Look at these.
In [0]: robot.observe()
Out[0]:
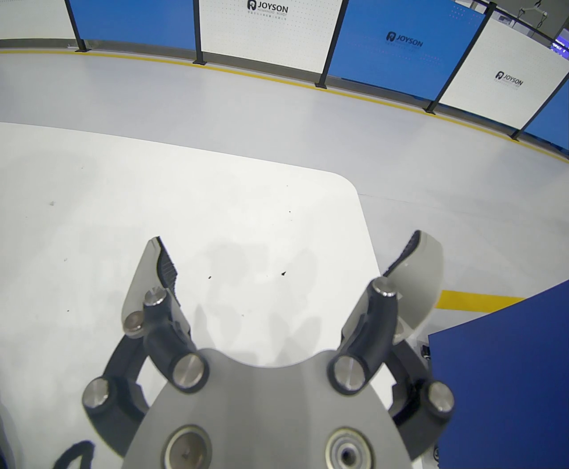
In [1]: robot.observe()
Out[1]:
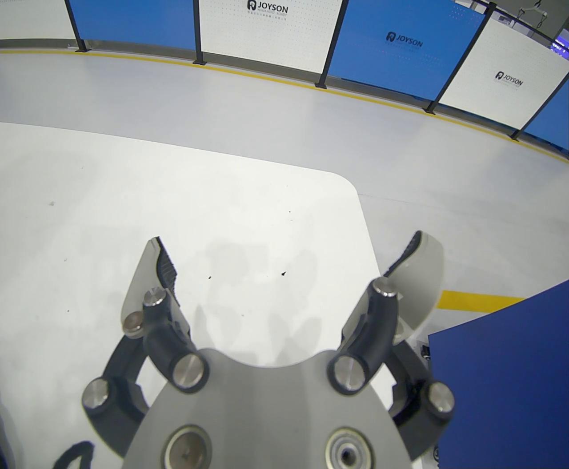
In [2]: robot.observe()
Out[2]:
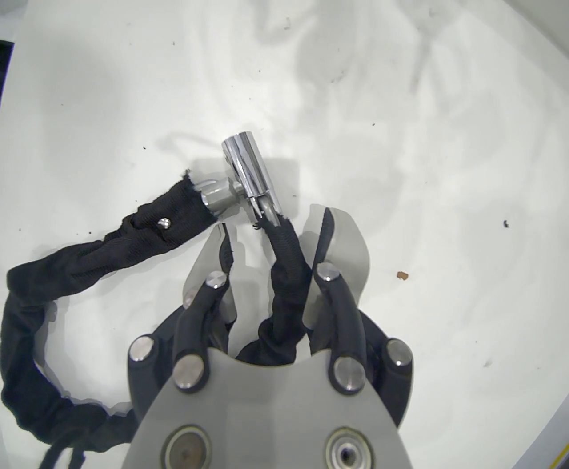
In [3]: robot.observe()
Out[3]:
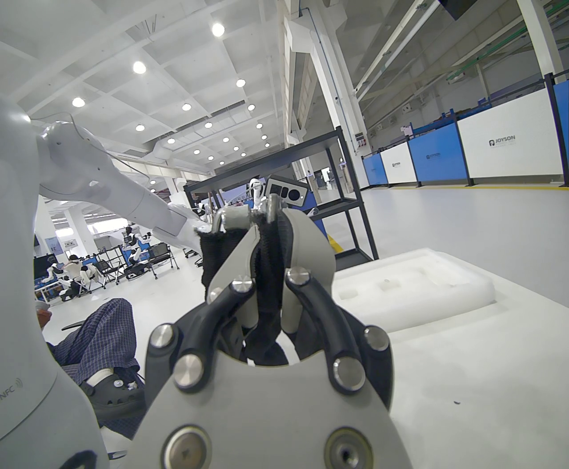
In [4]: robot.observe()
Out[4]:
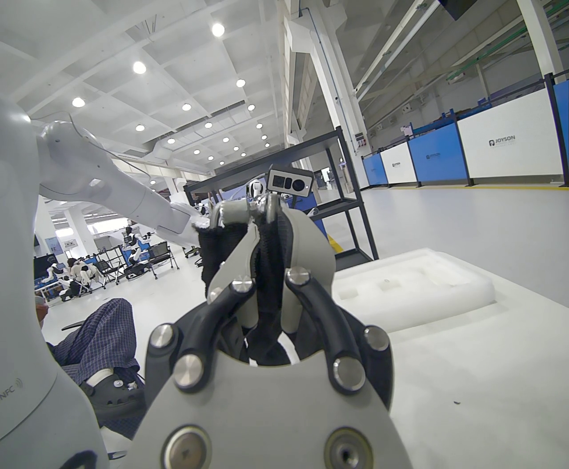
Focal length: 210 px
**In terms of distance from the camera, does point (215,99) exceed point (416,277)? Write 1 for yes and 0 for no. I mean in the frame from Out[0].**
1

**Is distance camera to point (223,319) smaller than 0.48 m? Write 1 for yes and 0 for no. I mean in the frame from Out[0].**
1

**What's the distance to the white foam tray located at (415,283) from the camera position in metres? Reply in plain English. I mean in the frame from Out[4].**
Roughly 0.43 m.

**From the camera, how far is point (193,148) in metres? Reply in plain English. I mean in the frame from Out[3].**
I'd say 6.37 m.

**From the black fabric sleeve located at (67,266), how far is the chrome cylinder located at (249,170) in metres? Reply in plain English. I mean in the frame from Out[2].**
They're about 0.11 m apart.

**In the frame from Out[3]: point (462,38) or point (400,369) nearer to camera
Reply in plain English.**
Point (400,369) is closer.

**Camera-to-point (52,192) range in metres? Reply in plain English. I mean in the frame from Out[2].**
Around 0.12 m.

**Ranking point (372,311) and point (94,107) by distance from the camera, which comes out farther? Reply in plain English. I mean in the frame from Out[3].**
Probably point (94,107).

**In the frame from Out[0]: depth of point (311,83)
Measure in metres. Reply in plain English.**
Approximately 2.45 m.

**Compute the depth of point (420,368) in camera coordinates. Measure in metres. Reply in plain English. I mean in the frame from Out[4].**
About 0.29 m from the camera.

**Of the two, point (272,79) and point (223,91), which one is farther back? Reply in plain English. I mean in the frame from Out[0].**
It would be point (272,79).

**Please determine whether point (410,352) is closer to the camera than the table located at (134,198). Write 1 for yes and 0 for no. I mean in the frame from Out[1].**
1

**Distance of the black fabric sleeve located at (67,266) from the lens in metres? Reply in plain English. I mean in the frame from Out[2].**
0.11 m or so.

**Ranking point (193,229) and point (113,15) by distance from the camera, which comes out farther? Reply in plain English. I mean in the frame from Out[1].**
It would be point (113,15).

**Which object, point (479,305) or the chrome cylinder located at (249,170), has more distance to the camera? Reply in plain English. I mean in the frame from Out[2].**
It would be point (479,305).

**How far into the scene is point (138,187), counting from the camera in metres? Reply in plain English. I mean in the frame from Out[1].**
About 0.33 m from the camera.

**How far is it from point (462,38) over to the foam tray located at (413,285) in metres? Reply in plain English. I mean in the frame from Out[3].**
Looks like 6.46 m.

